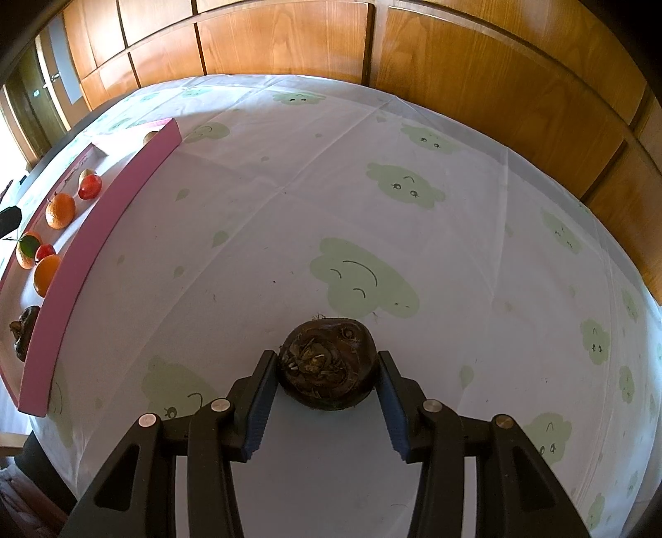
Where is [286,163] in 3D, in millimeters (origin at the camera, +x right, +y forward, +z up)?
(-32, 189, 102)

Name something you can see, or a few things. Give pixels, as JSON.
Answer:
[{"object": "box", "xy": [104, 232]}]

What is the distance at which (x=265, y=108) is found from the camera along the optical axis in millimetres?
237

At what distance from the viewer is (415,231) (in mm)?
164

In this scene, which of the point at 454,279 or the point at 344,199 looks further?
the point at 344,199

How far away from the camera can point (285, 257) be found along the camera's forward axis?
5.94 inches

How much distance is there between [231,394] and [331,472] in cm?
6.5

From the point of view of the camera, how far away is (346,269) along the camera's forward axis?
149 mm

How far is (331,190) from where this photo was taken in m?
0.177

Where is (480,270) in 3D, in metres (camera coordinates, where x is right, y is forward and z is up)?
(0.107, 0.154, 0.013)

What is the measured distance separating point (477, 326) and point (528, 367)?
5.2 cm

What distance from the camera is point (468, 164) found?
0.680 ft

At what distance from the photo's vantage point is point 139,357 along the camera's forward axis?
0.383 feet

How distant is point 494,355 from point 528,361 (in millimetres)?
33

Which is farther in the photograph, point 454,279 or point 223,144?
point 223,144

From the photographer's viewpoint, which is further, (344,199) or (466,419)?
(344,199)

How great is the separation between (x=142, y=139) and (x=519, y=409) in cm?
42.8

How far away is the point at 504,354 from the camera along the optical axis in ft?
0.423
